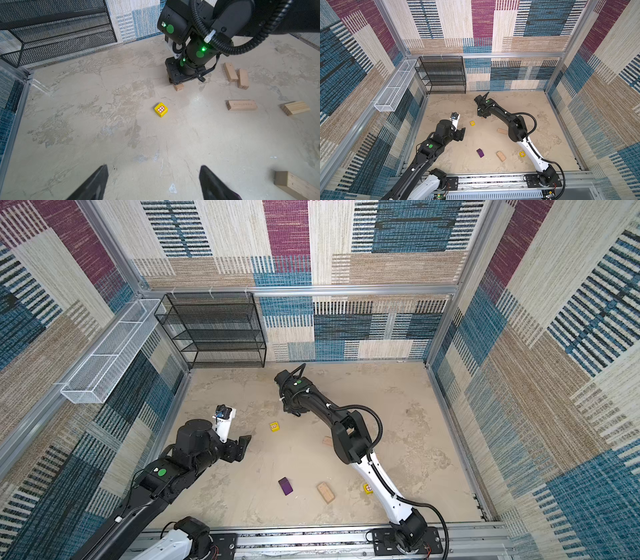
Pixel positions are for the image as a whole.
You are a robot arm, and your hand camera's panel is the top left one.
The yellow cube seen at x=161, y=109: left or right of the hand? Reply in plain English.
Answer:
Hmm, right.
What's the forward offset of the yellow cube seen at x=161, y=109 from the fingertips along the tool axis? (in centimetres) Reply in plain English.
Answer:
It's 21.2 centimeters.
